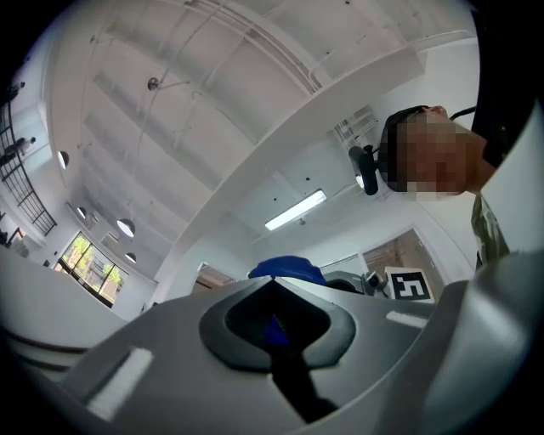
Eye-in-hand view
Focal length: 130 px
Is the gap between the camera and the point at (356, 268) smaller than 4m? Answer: Yes
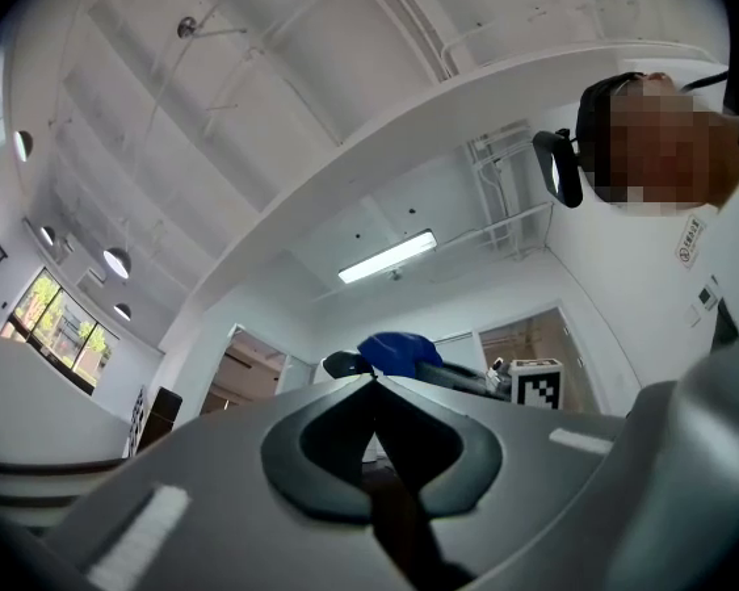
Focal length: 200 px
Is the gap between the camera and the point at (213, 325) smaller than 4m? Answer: Yes
